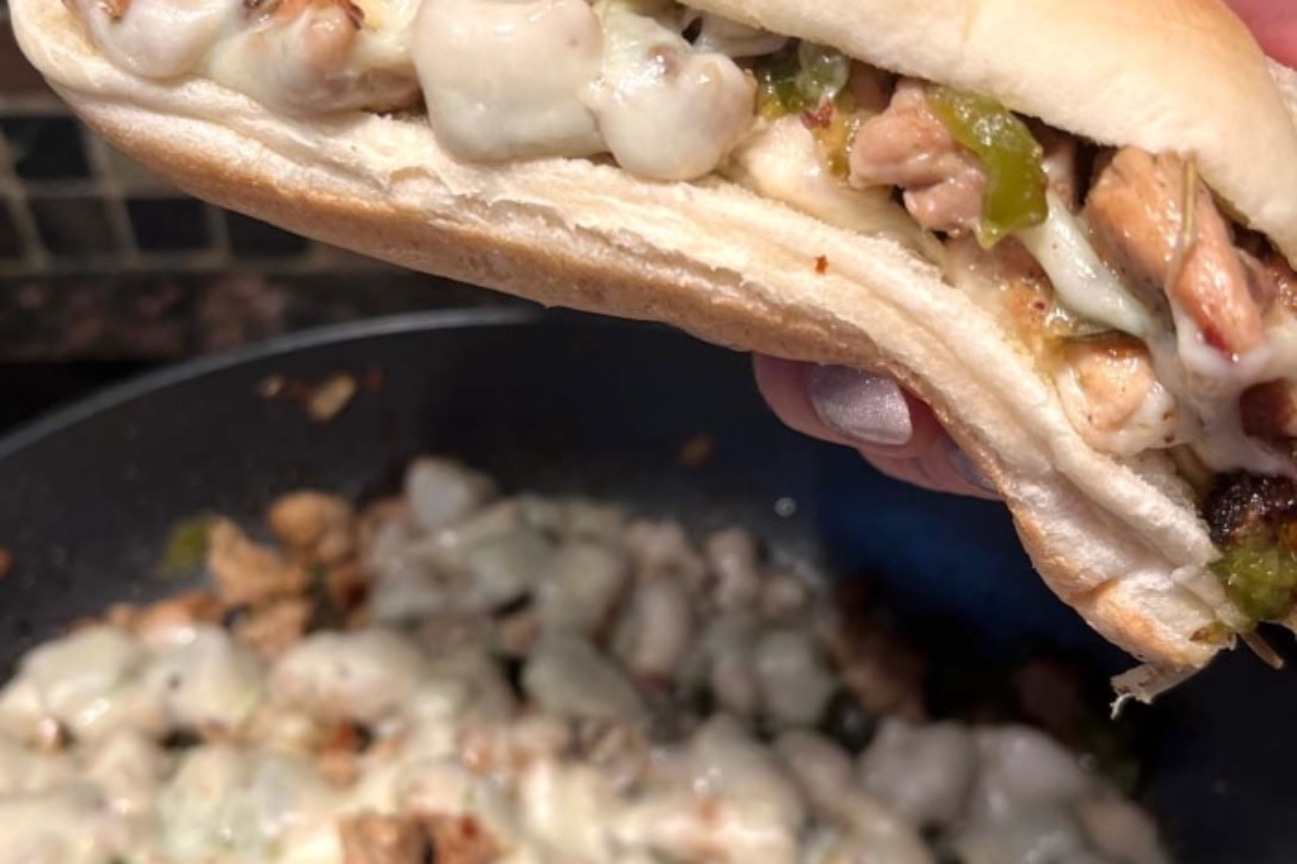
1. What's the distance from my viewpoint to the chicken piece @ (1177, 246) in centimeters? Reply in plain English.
Its depth is about 26.2 cm.
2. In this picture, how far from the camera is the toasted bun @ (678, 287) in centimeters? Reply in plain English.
Roughly 28.5 cm.
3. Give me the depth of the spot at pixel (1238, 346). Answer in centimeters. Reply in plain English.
Estimated at 26.2 cm.
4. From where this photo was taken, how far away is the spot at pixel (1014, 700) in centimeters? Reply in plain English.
About 40.1 cm.
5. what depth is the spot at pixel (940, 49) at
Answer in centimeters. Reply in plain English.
Depth: 26.7 cm.
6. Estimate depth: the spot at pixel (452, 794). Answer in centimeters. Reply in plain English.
The camera is 37.5 cm from the spot at pixel (452, 794).
